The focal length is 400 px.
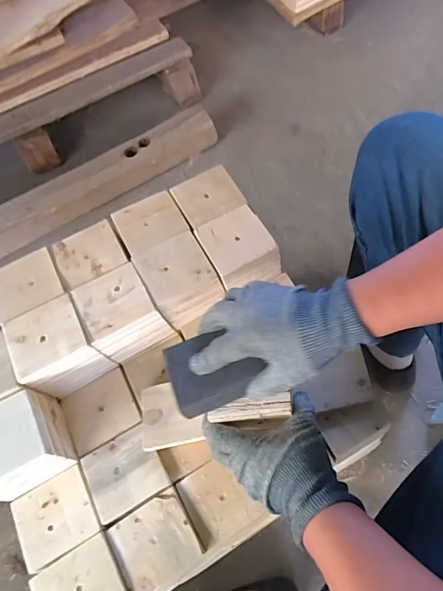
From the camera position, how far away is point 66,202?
1137 millimetres

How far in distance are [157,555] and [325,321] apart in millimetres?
350

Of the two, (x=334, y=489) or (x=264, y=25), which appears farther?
(x=264, y=25)

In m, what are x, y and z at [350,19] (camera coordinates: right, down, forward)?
(0.427, -0.866, 1.260)

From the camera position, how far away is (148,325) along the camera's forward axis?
22.06 inches

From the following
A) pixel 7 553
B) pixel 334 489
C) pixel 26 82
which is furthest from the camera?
pixel 26 82

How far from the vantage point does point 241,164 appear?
1.095m

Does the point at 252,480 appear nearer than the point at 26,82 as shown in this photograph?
Yes

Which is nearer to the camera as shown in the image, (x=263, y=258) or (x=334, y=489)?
(x=334, y=489)

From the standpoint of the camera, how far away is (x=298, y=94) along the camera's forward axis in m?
1.191

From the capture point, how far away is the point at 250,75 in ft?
4.076

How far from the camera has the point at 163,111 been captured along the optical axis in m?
1.304

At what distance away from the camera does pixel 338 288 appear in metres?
0.360

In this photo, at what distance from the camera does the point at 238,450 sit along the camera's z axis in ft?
1.346

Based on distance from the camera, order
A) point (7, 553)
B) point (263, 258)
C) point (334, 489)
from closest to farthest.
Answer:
point (334, 489), point (263, 258), point (7, 553)

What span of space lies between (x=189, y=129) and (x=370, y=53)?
641 millimetres

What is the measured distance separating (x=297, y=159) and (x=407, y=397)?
27.56 inches

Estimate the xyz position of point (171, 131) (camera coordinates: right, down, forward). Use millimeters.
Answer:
(-104, -418, 1119)

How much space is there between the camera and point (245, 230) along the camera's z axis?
22.66 inches

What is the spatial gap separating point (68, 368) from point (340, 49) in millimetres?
1251

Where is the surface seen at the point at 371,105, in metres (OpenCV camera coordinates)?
(0.457, -0.555, 1.138)

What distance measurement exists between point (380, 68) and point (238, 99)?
1.491 ft

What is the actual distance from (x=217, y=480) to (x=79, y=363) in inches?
9.11
